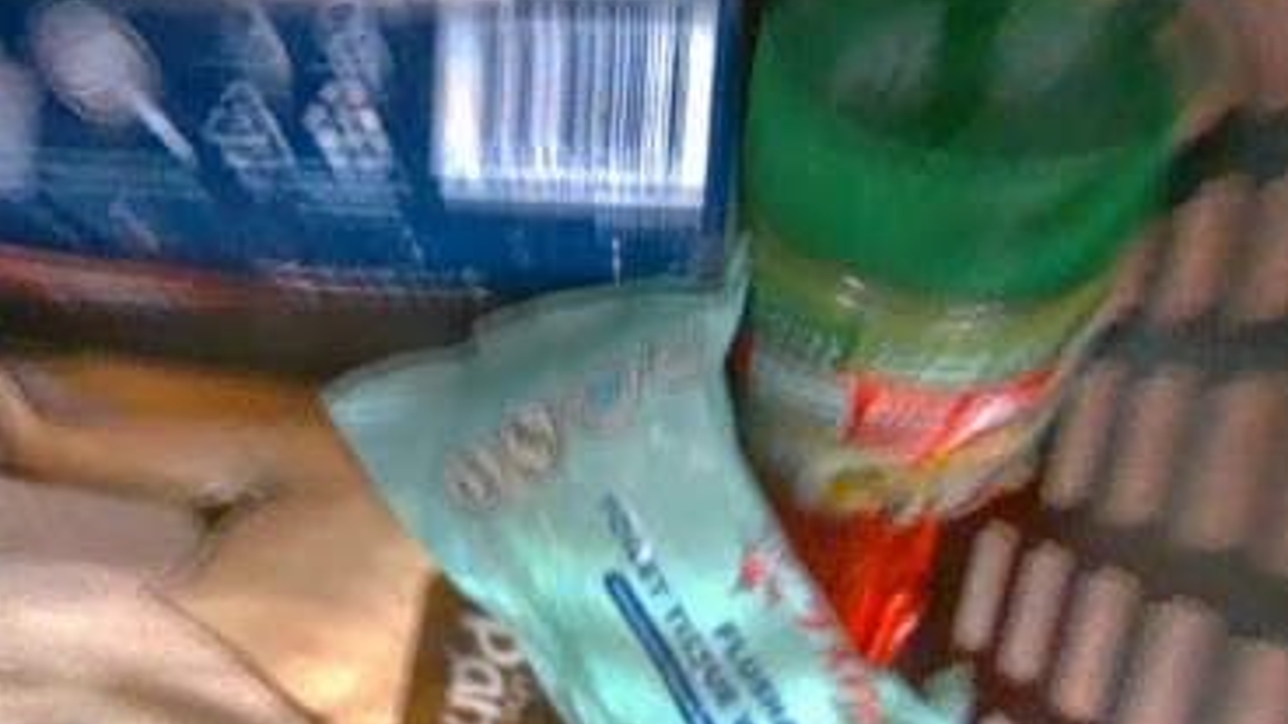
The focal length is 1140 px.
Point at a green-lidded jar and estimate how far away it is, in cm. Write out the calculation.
Pixel: (964, 89)
Endpoints: (751, 217), (1140, 232)
Apparent span = sqrt((1140 - 751)^2 + (232 - 217)^2) = 389 px
Actual span: about 5.9 cm
Distance from the camera = focal length * actual span / apparent span = 1140 * 5.9 / 389 = 17.3 cm
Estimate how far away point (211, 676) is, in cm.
22.2
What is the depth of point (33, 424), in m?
0.249
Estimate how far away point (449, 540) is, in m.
0.212
